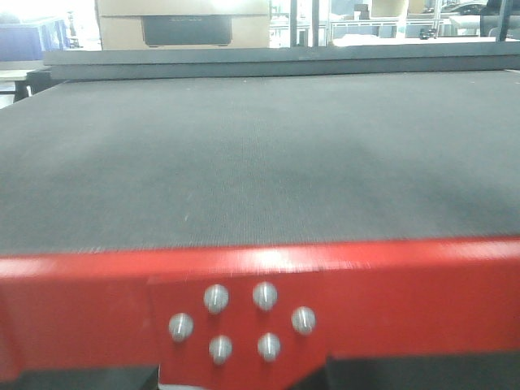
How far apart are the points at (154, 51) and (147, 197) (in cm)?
84.5
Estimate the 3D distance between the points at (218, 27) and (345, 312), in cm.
100.5
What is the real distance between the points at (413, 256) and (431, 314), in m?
0.061
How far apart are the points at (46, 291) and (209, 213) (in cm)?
15.6
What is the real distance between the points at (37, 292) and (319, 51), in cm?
101.2
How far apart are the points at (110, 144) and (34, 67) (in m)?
1.487
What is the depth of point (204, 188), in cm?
46.4
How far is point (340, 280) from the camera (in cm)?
33.1
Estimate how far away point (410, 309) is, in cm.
34.5
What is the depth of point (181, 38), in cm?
115.5
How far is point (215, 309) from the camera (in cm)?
33.6
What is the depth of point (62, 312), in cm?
33.6
